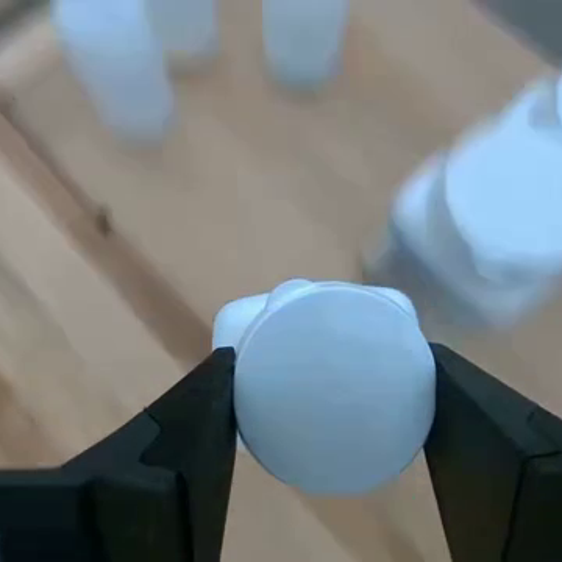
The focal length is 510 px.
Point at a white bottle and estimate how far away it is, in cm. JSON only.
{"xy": [111, 47], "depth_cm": 17.2}
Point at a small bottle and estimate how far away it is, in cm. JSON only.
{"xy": [194, 32], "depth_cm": 21.4}
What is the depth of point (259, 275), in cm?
20.1
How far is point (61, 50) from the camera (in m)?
0.224
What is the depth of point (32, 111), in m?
0.218
